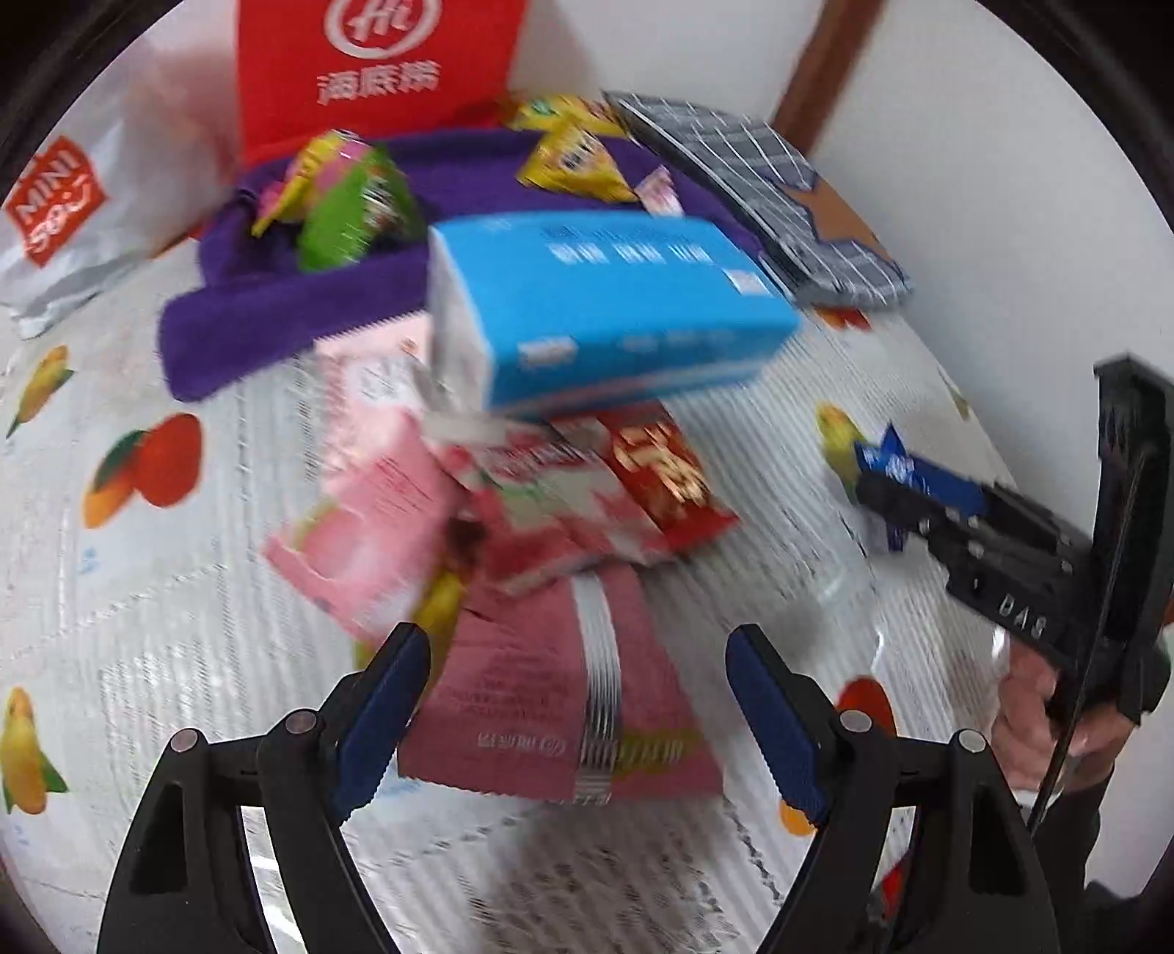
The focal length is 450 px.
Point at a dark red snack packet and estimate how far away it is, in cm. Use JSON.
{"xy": [642, 442], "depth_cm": 16.8}
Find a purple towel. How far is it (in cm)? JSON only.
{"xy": [254, 312], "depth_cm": 14.6}
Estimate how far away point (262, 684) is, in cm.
11.8
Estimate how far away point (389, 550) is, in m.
0.125
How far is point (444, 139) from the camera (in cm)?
26.0
